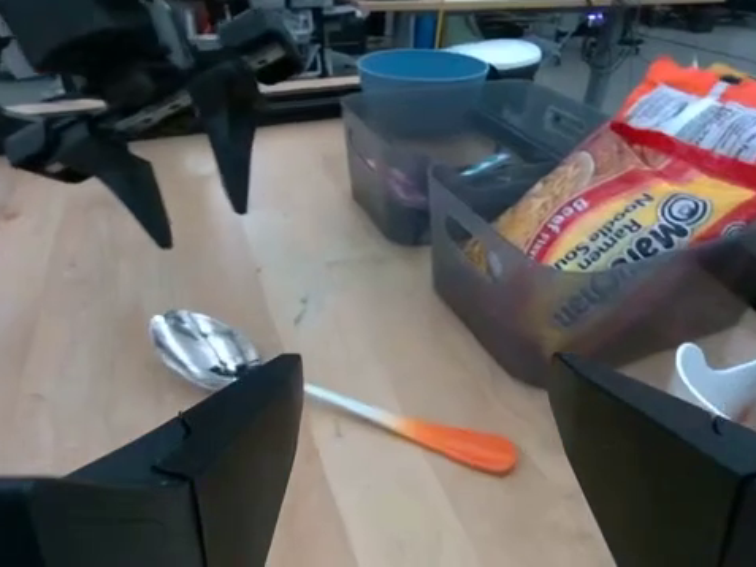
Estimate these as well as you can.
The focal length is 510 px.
To switch this shot from landscape to portrait, suppose you rotate it a quarter turn to the left, counterclockwise. Would the binned ramen at 660,186 then sit above or below the spoon at 325,391?
A. below
B. above
B. above
If the binned ramen at 660,186 were spun around to face directly toward the spoon at 325,391, which side of the picture would it be facing, right or left?
A. left
B. right
A. left
